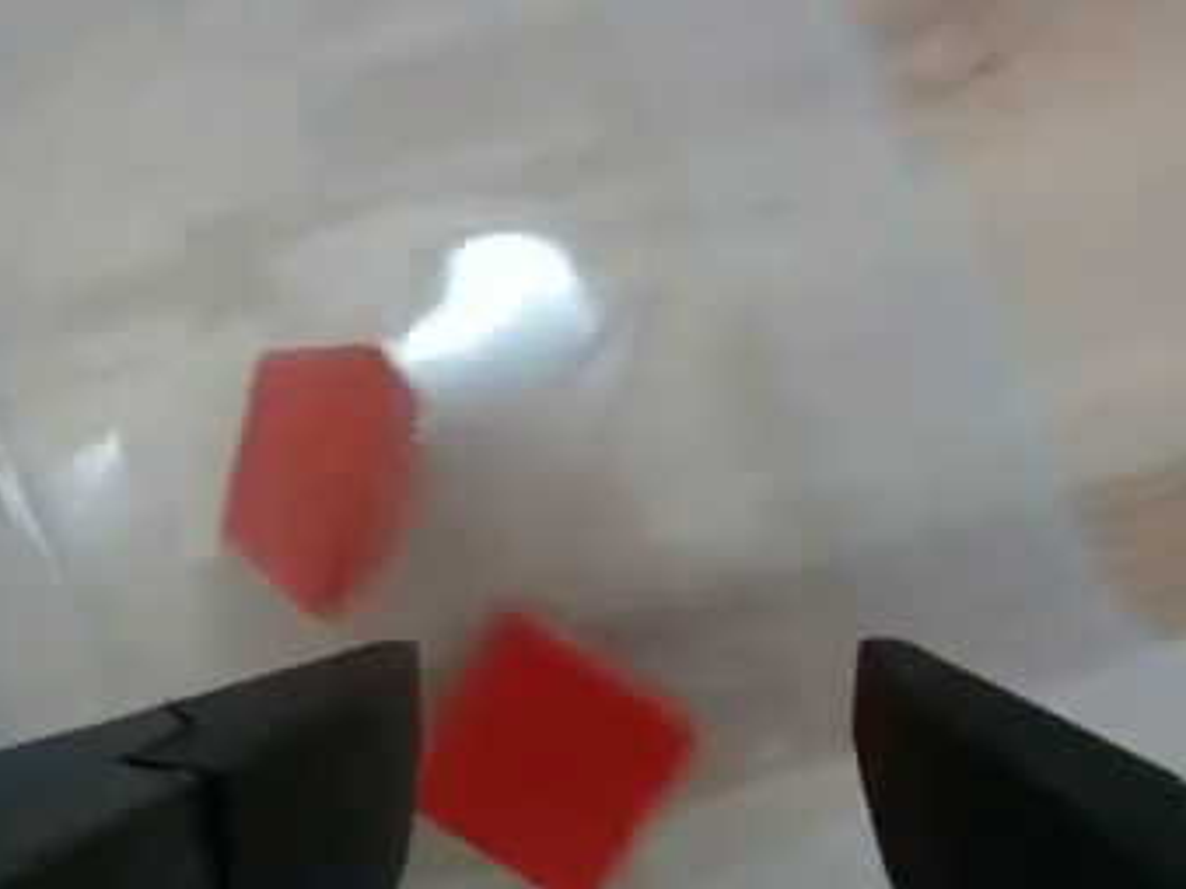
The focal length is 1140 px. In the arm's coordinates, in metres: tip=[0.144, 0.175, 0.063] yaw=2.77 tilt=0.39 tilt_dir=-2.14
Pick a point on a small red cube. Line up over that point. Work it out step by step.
Small red cube: at (558, 743)
Spot straight below the gripper: (585, 651)
Error right in the image ≈ -0.004 m
Error up in the image ≈ -0.012 m
Image right, in the arm's axes = (cos(yaw), sin(yaw)) = (cos(2.77), sin(2.77)) = (-0.932, 0.363)
Image up, in the arm's axes = (-sin(yaw), cos(yaw)) = (-0.363, -0.932)
Move = error right · image right + error up · image up = -0.004 · (-0.932, 0.363) + (-0.012) · (-0.363, -0.932) = (0.008, 0.010) m
Goal = tip + move = (0.144, 0.175) + (0.008, 0.010) = (0.152, 0.185) m
Distance to move = √(0.008² + 0.010²) = 0.013 m
Lined up before the move (within 0.02 m)? 0.013 < 0.02, so yes
